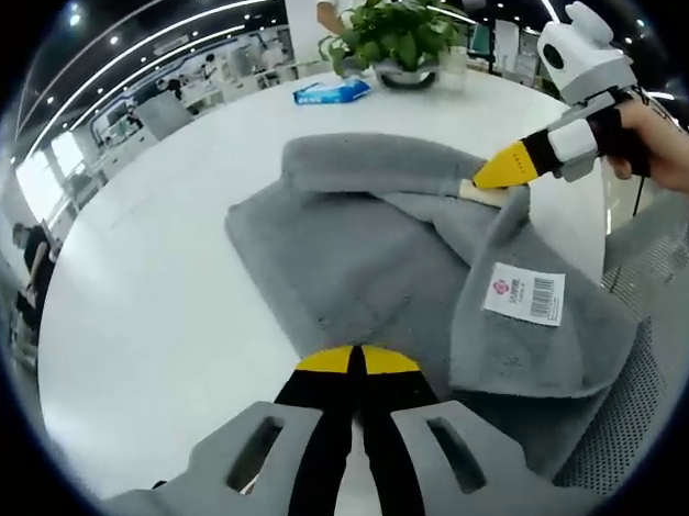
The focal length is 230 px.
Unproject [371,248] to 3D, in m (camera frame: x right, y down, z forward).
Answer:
(0.018, -0.006, 0.156)

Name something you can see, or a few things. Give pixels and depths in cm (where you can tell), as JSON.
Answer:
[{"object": "white label", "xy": [524, 293], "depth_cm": 10.9}, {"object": "large white table", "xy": [156, 269], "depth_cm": 19.0}, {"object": "potted plant", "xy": [392, 38]}, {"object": "grey towel", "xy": [354, 258], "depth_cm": 15.3}, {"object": "mesh chair", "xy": [640, 401]}]

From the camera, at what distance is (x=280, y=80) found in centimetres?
270.8

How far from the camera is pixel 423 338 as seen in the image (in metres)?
0.116

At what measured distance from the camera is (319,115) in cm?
38.5

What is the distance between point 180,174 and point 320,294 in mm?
391

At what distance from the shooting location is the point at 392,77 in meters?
0.430

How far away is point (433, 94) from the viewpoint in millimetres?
444

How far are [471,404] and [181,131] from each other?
3.408 ft

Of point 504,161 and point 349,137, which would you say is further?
point 349,137

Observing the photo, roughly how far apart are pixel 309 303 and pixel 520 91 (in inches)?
48.50

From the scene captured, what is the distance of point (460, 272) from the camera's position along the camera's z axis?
5.34 inches

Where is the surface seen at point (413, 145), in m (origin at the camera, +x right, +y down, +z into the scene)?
(0.053, -0.086, 0.159)

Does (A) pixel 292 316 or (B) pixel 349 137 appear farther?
(B) pixel 349 137

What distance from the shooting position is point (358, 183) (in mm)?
176

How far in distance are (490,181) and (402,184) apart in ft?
0.225

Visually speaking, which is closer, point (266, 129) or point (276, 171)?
point (276, 171)

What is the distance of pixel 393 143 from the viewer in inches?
6.31
